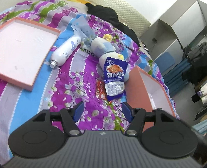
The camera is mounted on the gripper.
- depth to the white spray bottle at x=64, y=51: 318 millimeters.
- the blue snack packet at x=114, y=79 distance from viewpoint: 402 millimeters.
- depth of the surface at x=54, y=17: 441 millimeters.
- depth of the plush toy at x=103, y=50: 429 millimeters.
- nearest pick (the surface at x=59, y=69, the red-orange snack packet at x=100, y=90): The surface at x=59, y=69.
- the shallow pink box lid at x=42, y=62 z distance from camera: 256 millimeters.
- range to the surface at x=103, y=91: 381 millimeters.
